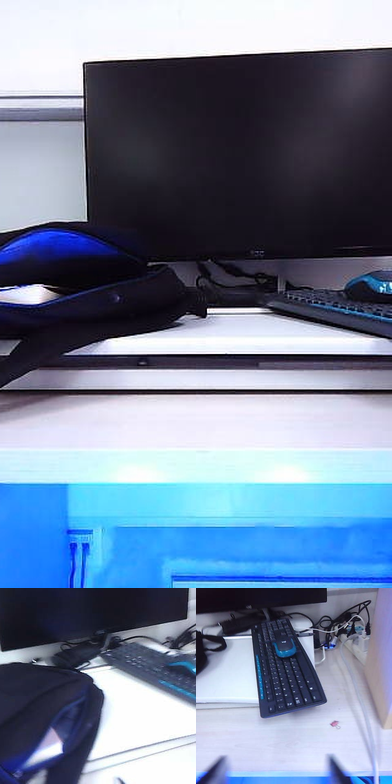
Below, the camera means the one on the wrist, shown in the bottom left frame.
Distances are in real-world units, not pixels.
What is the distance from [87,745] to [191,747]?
22.9 centimetres

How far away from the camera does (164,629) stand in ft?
3.344

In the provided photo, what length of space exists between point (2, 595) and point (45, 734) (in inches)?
15.26

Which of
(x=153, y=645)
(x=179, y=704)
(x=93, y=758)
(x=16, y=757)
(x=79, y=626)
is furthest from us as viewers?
(x=153, y=645)

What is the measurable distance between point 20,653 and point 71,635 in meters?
0.165

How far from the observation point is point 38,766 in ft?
1.590

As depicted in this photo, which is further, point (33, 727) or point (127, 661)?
point (127, 661)

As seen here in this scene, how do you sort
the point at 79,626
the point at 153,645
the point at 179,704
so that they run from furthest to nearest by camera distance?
the point at 153,645
the point at 79,626
the point at 179,704

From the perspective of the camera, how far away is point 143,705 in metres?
0.681

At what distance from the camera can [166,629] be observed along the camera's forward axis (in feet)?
3.351

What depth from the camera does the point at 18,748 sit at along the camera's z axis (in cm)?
45.3

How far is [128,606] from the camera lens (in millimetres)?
828

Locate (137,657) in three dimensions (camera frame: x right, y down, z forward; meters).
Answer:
(0.102, -0.075, 0.831)

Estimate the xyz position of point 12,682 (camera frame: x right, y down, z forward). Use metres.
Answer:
(-0.165, -0.006, 0.593)

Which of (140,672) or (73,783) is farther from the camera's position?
(140,672)

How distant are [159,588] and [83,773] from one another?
525 millimetres

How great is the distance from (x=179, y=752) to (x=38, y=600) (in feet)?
1.506

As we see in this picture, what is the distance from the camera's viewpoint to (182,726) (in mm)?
623

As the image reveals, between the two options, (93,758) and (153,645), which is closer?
(93,758)

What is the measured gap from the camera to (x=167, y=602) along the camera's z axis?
865 millimetres

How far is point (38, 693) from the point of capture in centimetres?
53.9

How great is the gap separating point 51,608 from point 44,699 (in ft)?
1.040

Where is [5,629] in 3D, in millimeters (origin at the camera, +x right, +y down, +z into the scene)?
(-226, -137, 737)
